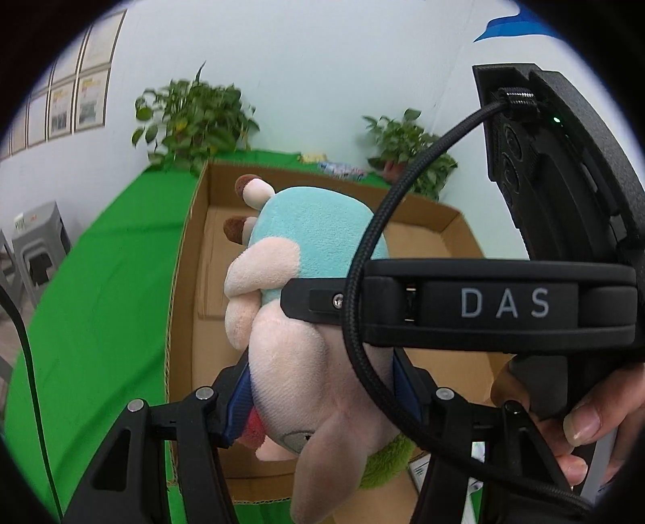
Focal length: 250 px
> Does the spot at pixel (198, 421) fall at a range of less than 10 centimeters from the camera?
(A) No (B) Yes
(B)
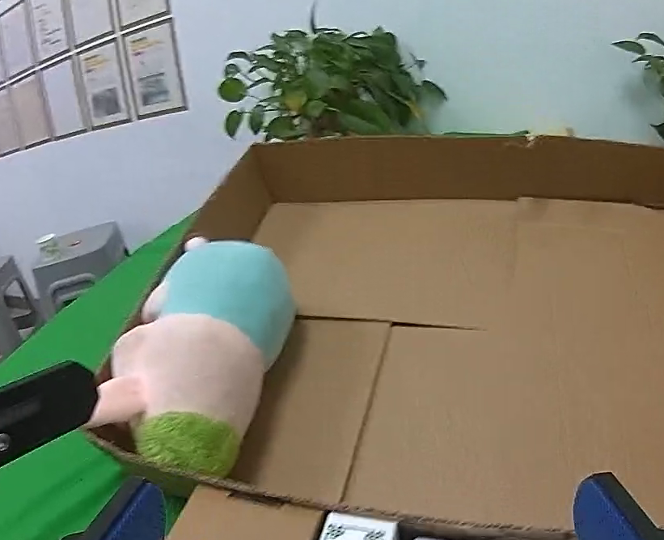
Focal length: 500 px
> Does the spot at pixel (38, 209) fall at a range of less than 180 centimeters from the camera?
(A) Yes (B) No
(B)
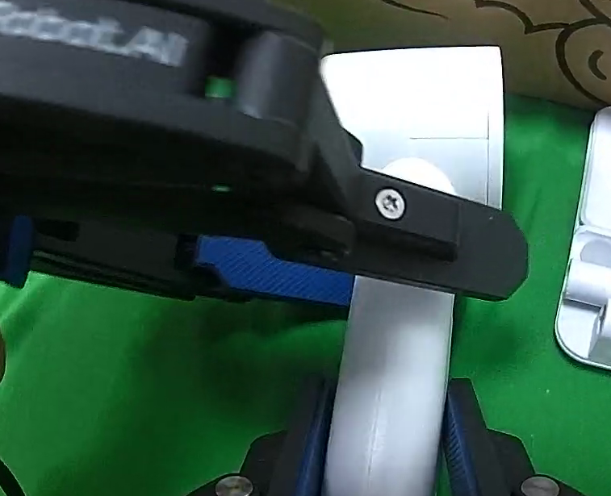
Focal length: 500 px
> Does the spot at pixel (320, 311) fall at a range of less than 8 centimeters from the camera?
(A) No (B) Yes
(A)
